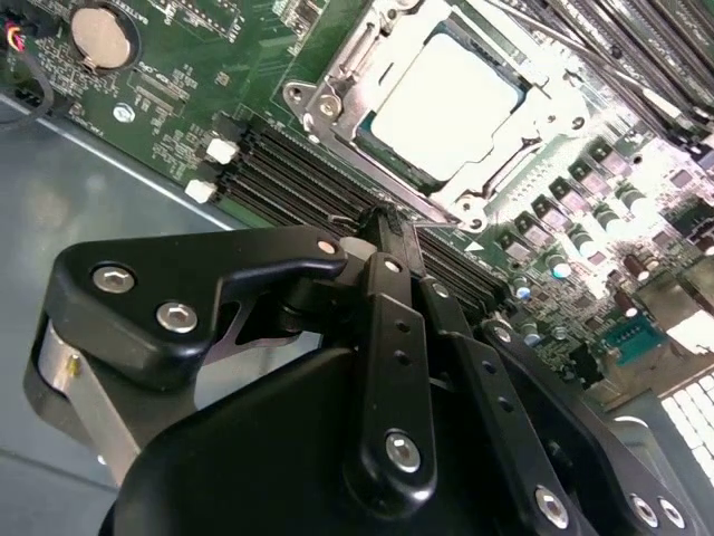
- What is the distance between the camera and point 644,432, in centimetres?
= 20.2
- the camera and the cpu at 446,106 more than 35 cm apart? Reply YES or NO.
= NO
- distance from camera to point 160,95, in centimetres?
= 17.3
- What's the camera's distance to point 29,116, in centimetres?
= 15.7
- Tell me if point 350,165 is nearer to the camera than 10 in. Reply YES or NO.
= YES
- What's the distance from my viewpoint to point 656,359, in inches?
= 8.6
